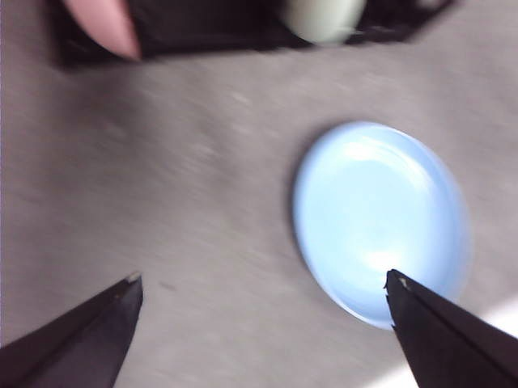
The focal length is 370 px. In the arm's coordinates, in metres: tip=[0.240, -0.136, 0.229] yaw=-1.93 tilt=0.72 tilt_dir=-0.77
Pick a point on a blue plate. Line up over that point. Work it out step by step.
Blue plate: at (378, 204)
Spot straight below the gripper: (184, 296)
Offset right in the image: about 0.196 m
Offset up in the image: about 0.095 m
Image right, in the arm's axes = (cos(yaw), sin(yaw)) = (cos(-1.93), sin(-1.93)) = (-0.352, -0.936)
Image up, in the arm's axes = (-sin(yaw), cos(yaw)) = (0.936, -0.352)
Move = offset right * image right + offset up * image up = 0.196 * (-0.352, -0.936) + 0.095 * (0.936, -0.352) = (0.020, -0.217) m
Goal = tip + move = (0.240, -0.136) + (0.020, -0.217) = (0.260, -0.353) m
Distance to move = sqrt(0.020^2 + (-0.217)^2) = 0.218 m
Lined up already (within 0.02 m)? 0.218 >= 0.02, so no
